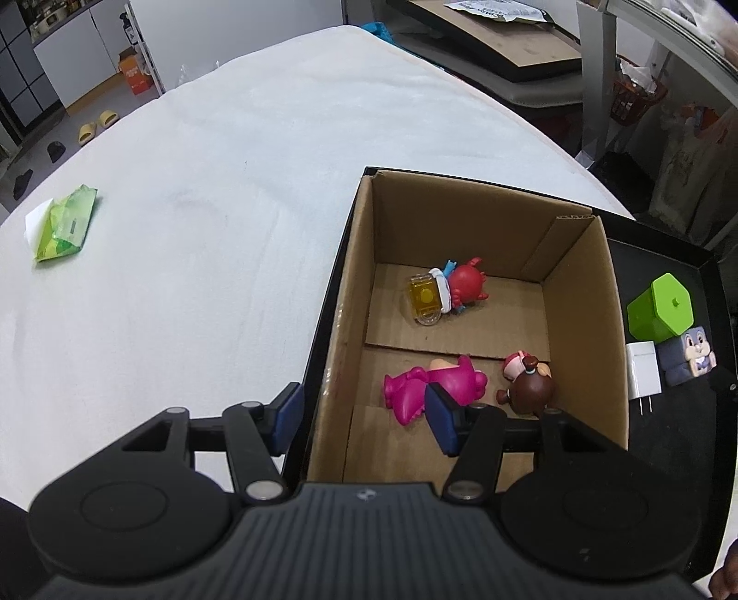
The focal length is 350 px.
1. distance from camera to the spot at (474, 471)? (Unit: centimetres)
Depth: 6.6cm.
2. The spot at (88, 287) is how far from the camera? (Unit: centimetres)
Roughly 27.4cm from the viewpoint.
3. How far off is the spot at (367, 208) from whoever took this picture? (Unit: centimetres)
It's 18.1cm away.
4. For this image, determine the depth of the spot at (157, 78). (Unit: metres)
Close to 1.006m.
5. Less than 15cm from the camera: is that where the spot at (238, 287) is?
no
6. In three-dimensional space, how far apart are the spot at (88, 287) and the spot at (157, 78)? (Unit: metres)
Around 1.337m, point to point.
